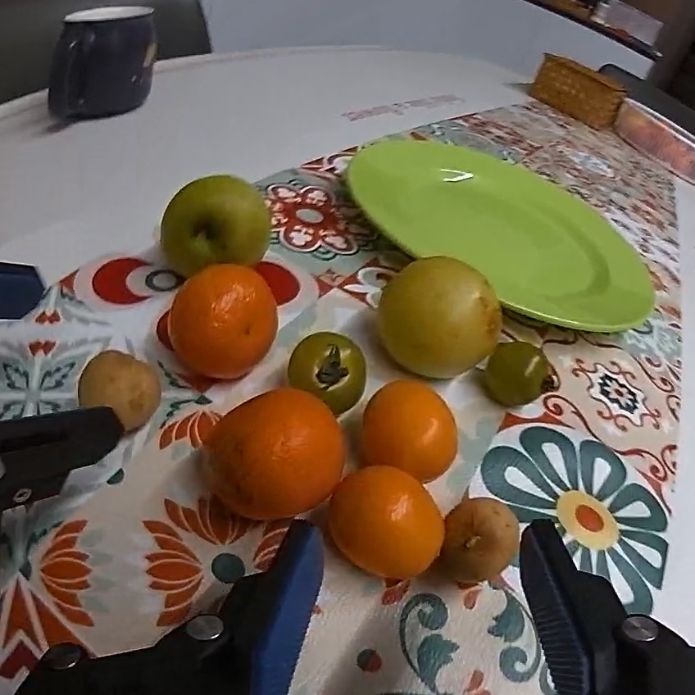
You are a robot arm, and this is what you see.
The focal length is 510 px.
Of the green plate and the green apple, the shallower in depth is the green apple.
Edge to edge, the yellow-green pear spans 1.9 inches.
The camera is separated from the wicker box by 30.5 inches.
In this image, the depth of the dark blue mug is roughly 10.2 inches.
